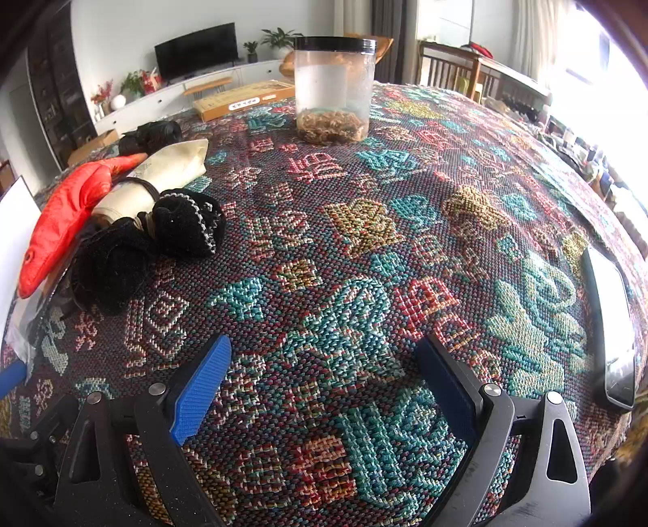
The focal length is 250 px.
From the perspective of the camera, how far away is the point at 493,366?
3.92 inches

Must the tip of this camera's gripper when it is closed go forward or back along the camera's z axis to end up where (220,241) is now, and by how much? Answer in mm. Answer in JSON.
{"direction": "forward", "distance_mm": 24}

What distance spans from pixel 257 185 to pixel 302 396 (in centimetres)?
16.5

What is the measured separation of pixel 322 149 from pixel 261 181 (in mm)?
76

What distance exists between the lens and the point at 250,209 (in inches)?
7.00

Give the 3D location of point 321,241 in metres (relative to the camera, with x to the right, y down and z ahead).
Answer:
(0.001, -0.017, 0.154)

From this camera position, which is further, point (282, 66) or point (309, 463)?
point (282, 66)

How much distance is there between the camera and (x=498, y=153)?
0.256 metres

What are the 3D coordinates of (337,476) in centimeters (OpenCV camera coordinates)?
(0.7, 8.4, 7.6)

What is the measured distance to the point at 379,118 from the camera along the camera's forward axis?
0.293 metres

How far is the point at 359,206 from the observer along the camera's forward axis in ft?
0.573

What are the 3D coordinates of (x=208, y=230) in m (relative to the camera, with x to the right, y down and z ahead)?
(-0.064, -0.022, 0.132)

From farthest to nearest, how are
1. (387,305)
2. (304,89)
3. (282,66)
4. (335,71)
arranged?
1. (282,66)
2. (304,89)
3. (335,71)
4. (387,305)

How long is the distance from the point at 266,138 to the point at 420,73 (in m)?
2.337

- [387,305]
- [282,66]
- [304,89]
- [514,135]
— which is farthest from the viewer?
[282,66]

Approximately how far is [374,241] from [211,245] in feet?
0.324

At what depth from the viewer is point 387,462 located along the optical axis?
78mm

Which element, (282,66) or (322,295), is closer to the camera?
(322,295)

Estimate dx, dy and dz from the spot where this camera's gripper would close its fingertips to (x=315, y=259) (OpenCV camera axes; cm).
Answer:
(-0.4, -4.2, 1.7)

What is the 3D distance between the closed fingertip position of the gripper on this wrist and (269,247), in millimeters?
63

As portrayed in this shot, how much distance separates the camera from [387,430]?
0.289 ft

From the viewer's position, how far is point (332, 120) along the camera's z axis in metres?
0.224

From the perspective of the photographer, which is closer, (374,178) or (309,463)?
(309,463)

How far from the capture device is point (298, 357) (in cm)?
11.2

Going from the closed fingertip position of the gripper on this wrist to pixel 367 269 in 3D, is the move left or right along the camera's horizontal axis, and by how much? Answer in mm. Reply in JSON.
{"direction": "right", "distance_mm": 26}

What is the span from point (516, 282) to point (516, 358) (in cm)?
5.4

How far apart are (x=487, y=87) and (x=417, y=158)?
2877mm
